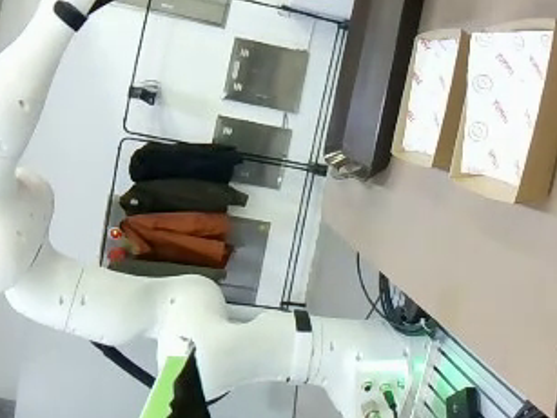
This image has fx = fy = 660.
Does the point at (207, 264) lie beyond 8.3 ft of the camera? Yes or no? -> yes
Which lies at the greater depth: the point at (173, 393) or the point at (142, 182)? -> the point at (142, 182)
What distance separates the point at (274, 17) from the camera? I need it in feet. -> approximately 13.8 ft
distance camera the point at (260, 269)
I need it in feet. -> approximately 14.5 ft
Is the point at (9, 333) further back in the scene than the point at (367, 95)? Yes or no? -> yes
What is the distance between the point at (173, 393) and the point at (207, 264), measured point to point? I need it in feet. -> approximately 13.4 ft
